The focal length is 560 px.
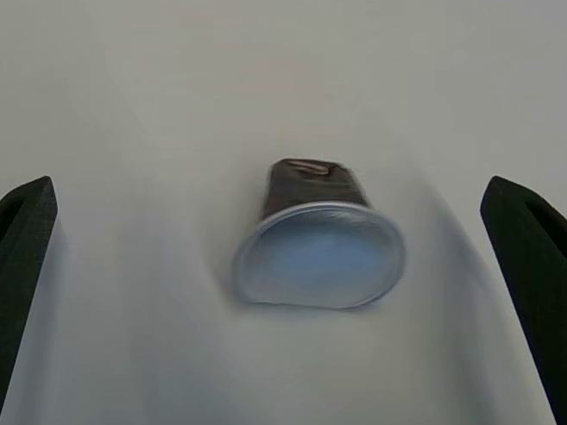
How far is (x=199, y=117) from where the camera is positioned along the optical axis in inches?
7.28

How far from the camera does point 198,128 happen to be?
18.2cm

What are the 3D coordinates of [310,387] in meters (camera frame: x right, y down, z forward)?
(0.006, 0.045, 0.146)

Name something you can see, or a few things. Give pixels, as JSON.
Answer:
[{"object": "coffee capsule", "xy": [318, 246]}]

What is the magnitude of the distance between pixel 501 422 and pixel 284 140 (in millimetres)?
101

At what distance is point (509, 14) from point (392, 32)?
0.165 ft

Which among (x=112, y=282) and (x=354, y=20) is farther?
(x=354, y=20)

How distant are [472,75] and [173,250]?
4.94 inches

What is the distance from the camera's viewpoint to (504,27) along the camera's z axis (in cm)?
22.5

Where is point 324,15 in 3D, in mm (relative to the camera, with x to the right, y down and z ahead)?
(15, -76, 217)

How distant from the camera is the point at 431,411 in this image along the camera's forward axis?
0.483 ft

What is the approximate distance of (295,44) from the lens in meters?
0.207

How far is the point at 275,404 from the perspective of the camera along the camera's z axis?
143 millimetres

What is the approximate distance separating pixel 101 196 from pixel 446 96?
0.402 ft

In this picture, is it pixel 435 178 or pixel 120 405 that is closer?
pixel 120 405

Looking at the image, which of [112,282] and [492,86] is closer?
[112,282]

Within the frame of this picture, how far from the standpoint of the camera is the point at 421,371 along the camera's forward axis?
0.499 ft

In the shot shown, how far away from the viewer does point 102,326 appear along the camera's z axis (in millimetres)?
146
